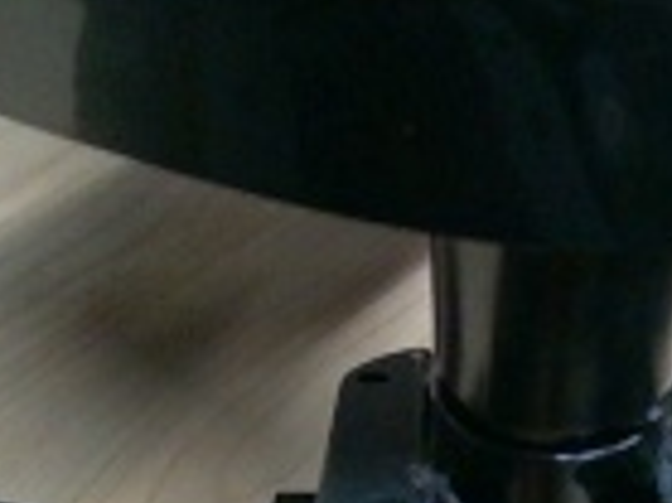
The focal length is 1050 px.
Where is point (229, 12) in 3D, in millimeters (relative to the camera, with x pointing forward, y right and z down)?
(54, -5, -12)

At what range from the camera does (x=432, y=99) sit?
5.4 cm

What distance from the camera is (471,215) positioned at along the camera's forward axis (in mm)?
56

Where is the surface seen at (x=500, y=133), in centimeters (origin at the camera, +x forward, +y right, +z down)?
(5.4, 0.9, -0.6)

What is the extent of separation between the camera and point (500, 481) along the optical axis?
0.08 meters

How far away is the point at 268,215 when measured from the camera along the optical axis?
8.86 inches

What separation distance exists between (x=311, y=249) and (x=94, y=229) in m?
0.05

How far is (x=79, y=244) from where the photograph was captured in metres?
0.22

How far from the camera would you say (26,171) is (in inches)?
9.68

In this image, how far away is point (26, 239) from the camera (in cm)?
22.4

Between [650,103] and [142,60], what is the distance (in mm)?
26

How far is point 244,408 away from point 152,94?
0.411ft

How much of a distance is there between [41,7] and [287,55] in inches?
0.54

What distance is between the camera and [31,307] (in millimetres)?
204

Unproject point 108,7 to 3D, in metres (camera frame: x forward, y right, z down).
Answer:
(0.056, -0.011, -0.012)

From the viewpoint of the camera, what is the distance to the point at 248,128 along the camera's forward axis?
56mm

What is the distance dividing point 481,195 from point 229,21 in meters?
0.01

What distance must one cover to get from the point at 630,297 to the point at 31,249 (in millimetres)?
169
